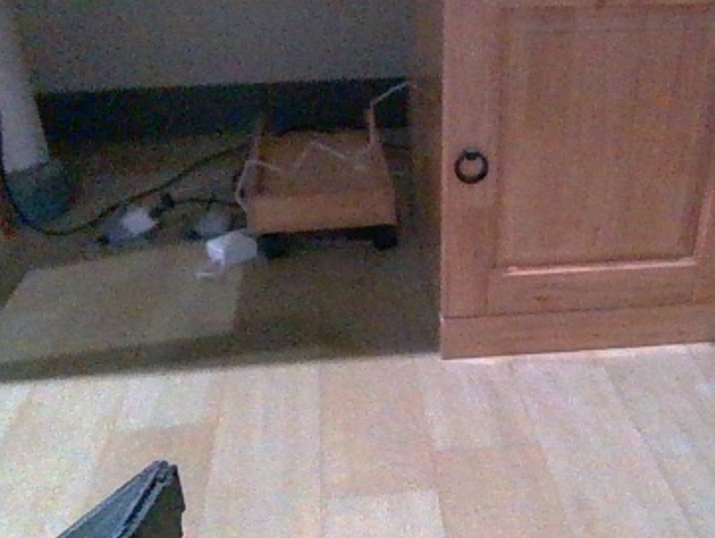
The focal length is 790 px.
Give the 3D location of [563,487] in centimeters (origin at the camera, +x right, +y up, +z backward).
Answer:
(22.8, -24.1, -84.0)

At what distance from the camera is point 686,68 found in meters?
0.919

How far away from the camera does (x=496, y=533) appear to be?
0.790 m

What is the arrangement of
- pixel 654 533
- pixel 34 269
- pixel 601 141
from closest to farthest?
1. pixel 654 533
2. pixel 601 141
3. pixel 34 269

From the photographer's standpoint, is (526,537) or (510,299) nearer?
(526,537)

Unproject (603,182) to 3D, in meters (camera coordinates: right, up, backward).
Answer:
(0.312, 0.109, -0.982)

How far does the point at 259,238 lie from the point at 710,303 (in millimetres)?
761

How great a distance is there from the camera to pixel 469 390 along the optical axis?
3.279ft

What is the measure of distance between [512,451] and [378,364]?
24.0 cm

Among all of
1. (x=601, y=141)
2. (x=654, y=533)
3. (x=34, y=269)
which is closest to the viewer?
(x=654, y=533)

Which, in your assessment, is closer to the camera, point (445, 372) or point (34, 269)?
point (445, 372)

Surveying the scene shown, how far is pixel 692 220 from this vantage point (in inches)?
39.71

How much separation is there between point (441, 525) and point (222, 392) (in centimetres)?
36.4

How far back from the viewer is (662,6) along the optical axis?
2.907 ft

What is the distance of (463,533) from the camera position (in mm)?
794

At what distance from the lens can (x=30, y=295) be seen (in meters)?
1.297

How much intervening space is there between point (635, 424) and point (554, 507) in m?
0.175

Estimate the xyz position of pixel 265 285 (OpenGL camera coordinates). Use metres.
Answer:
(-0.144, -0.028, -1.276)

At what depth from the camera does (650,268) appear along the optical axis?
103.5 centimetres

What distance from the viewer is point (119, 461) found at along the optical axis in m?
0.931

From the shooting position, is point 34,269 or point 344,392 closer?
point 344,392

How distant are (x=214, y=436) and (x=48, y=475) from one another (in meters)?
0.188

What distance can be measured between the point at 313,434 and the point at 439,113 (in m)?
0.417
